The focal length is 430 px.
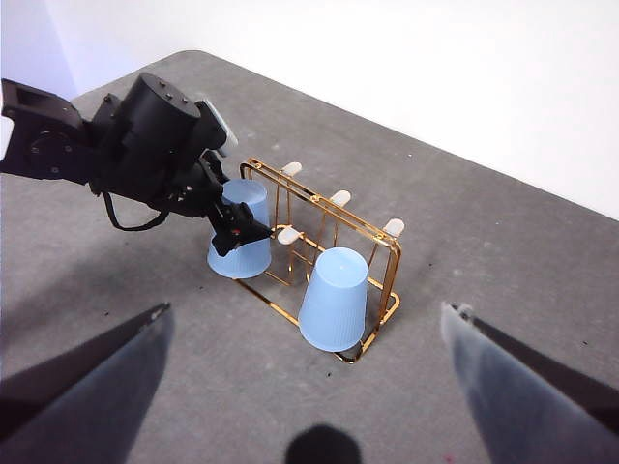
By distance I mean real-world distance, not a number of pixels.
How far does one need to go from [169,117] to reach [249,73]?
0.691 metres

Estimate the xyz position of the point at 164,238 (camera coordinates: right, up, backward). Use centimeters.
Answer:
(-23.1, -1.1, -66.2)

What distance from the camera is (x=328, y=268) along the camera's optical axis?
0.456 metres

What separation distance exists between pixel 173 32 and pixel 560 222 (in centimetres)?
93.8

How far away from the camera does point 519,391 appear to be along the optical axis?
96 mm

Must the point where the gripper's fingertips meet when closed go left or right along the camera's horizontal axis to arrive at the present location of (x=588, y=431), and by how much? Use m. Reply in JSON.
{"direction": "right", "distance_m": 0.047}

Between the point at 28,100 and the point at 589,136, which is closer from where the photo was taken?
the point at 28,100

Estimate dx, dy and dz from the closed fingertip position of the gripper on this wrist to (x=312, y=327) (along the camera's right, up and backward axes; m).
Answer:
(-0.006, -0.080, -0.370)

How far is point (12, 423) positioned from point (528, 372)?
0.095m

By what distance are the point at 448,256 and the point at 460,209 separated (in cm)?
11.4

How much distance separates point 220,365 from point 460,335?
45.9 centimetres

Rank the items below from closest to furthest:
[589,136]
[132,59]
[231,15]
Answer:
[589,136]
[231,15]
[132,59]

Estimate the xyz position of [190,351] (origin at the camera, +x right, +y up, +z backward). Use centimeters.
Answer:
(-15.7, -14.9, -54.1)

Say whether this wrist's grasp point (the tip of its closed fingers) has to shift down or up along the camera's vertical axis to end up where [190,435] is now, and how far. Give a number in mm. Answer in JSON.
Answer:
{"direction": "down", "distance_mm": 193}

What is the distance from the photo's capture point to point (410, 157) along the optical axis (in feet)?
2.745

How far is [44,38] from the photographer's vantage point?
108.6 centimetres

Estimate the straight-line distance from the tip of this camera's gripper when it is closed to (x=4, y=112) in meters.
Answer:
0.317

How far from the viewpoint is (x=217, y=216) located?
0.460m

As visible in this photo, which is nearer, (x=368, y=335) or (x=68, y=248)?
(x=368, y=335)

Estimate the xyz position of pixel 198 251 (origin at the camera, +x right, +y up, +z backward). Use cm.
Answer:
(-17.6, -3.1, -64.8)

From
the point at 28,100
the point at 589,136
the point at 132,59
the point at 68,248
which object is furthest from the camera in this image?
the point at 132,59

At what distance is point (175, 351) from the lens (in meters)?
0.539

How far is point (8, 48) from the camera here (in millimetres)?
1013

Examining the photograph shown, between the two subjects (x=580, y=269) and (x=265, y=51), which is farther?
(x=265, y=51)

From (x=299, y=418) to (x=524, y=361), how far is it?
17.48 inches

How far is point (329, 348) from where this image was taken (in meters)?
0.505

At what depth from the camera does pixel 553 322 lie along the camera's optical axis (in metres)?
0.605
